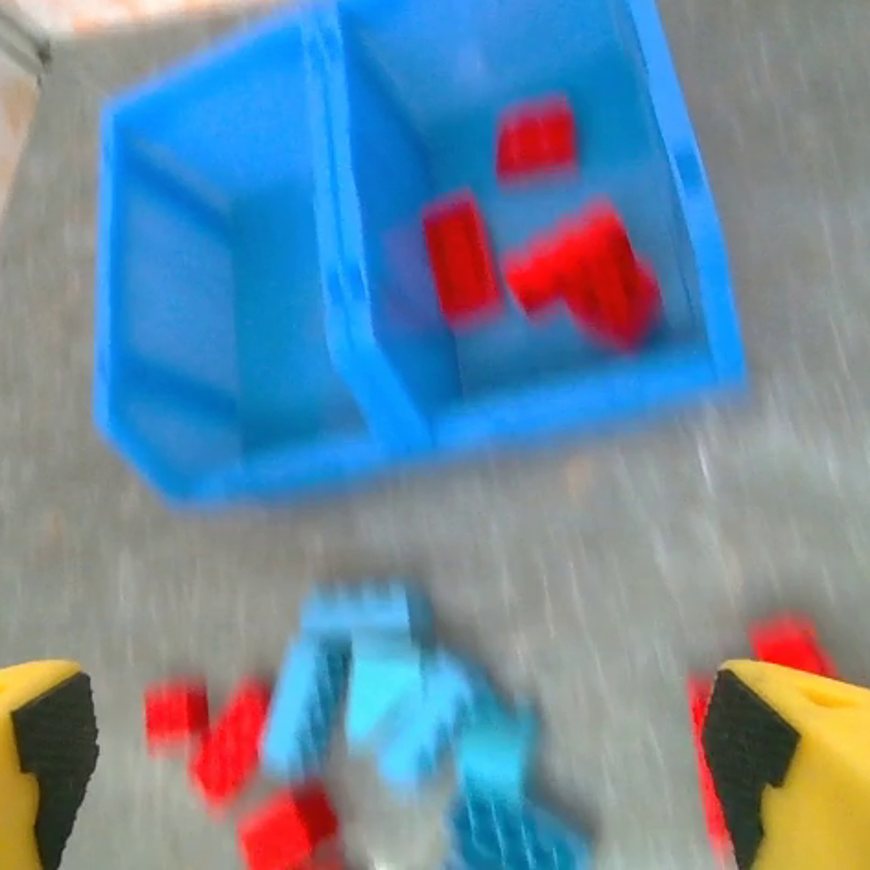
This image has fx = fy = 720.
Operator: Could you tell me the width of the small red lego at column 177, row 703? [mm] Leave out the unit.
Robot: 35
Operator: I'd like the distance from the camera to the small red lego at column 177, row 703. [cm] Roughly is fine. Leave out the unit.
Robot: 42
